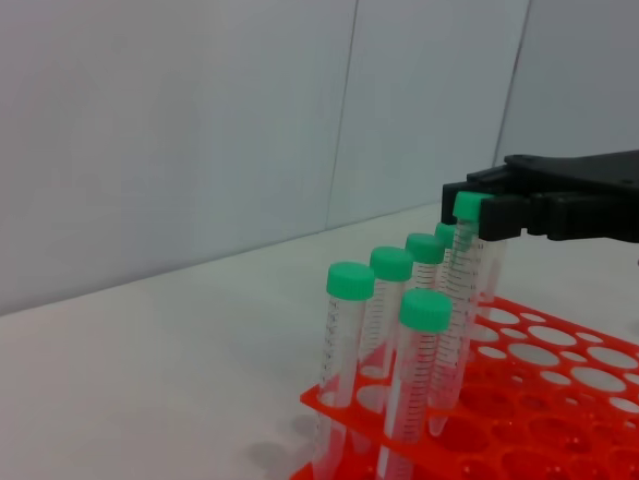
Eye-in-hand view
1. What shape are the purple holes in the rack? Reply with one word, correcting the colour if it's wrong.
Red
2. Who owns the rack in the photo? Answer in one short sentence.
The photo can't show who owns the rack.
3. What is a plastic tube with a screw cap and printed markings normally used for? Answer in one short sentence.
It is normally used to hold and measure small amounts of liquid or samples.
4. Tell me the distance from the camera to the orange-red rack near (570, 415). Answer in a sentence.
Its depth is about 0.325 m.
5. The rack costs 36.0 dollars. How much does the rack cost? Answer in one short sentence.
The rack costs 36.0 dollars.
